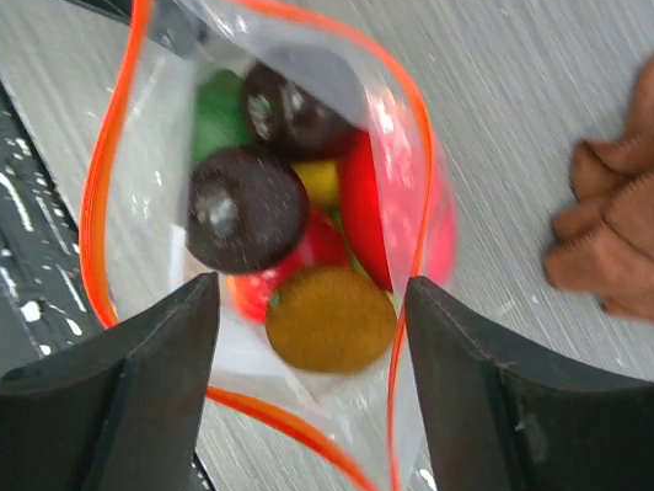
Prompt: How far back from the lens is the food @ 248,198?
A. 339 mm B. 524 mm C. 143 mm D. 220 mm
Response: D

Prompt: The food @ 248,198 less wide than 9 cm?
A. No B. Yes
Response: B

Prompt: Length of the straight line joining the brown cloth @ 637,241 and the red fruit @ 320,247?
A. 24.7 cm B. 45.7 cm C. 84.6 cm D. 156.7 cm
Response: A

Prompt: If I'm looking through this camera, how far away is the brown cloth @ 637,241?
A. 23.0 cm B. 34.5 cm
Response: B

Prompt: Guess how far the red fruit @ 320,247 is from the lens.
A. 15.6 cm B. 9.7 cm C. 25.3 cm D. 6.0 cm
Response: C

